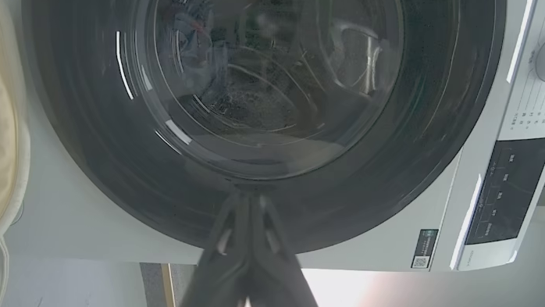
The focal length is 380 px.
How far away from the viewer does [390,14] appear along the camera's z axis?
43.4cm

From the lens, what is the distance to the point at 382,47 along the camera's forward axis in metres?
0.447

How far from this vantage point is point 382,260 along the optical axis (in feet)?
1.774

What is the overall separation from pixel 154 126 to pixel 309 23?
0.226m

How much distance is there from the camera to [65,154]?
19.77 inches

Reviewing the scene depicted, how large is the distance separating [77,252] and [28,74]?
28.2 cm

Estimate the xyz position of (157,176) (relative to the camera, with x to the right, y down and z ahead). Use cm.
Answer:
(-14.6, 2.9, 47.7)

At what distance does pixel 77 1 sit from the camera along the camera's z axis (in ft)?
1.274

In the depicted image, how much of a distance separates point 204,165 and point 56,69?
201 millimetres

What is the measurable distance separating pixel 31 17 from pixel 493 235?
0.638 m

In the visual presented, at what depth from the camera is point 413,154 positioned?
1.495 ft

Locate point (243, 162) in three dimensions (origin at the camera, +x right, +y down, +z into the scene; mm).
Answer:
(-38, 12, 496)

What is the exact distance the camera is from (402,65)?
446 mm

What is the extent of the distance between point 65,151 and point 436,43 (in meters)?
0.476

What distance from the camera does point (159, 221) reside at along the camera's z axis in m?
0.481

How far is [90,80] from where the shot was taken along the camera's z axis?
427 mm

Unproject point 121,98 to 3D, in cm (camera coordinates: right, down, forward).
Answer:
(-18.2, -6.5, 45.3)

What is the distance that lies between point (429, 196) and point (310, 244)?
0.177 m
